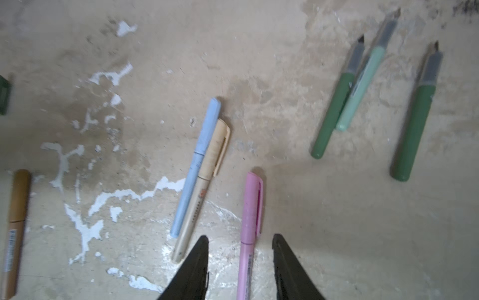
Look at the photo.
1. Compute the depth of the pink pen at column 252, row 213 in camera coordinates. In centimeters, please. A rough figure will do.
~15 cm
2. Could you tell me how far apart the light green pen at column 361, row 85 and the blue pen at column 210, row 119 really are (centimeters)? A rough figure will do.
~14 cm
